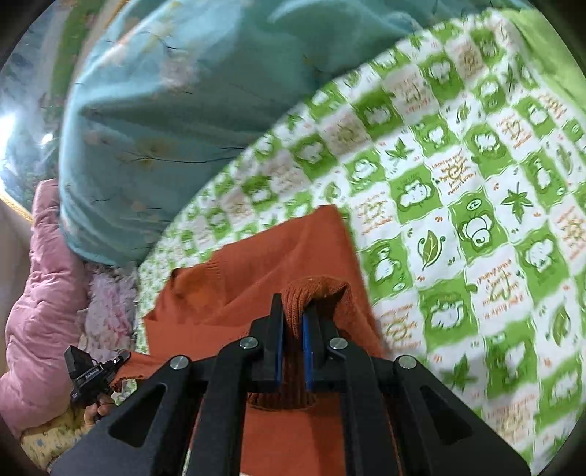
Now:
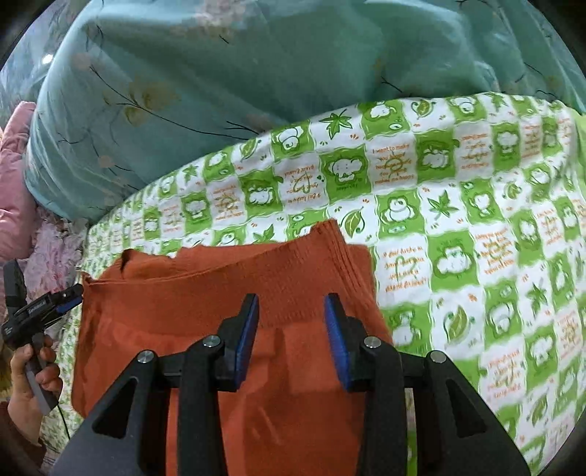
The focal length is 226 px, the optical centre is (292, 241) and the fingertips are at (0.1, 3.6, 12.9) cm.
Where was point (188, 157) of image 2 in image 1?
[200, 183]
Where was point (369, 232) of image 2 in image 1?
[343, 194]
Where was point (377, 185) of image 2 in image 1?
[341, 156]
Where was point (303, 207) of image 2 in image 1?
[293, 192]
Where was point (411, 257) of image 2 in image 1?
[376, 202]
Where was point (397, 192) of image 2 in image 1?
[359, 155]
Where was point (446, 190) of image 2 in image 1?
[400, 138]
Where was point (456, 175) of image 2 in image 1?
[404, 121]
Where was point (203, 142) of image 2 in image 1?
[207, 169]
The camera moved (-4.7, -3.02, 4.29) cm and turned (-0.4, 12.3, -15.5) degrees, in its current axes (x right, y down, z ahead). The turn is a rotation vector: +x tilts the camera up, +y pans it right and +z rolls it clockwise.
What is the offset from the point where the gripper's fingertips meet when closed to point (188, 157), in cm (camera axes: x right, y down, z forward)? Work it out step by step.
Match in image 1: (200, 183)
Lens distortion: too large to triangulate
Depth ≈ 23.7 cm
Right of the camera ≈ -12.5 cm
Down from the camera ≈ -10.1 cm
Offset = (right, down, depth) - fingertips = (-12.5, -10.1, 23.7) - (0.1, 3.6, 12.9) = (-12.6, -13.7, 10.8) cm
Is that point where the fingertips would close? no
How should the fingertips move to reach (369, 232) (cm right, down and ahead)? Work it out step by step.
Match in image 1: (343, 194)
Lens distortion: small
Corrected for the turn = (343, 194) rotated by (0.4, -12.3, 15.5) degrees = (305, 202)
Shift in x = 305 - 369 = -64 px
Pixels from centre = 305 - 292 = 13 px
Depth = (focal length · move right - pixels from centre · move ahead) / shift = (226 · (-4.7) - 13 · 4.29) / (-64) = (-1062.2 - 55.77) / (-64) = -1117.97 / (-64) = 17.5 cm
Right of the camera ≈ 6.2 cm
Down from the camera ≈ -0.7 cm
Offset = (right, down, depth) - fingertips = (6.2, -0.7, 17.5) - (0.1, 3.6, 12.9) = (6.1, -4.3, 4.6) cm
Is that point where the fingertips would close? no
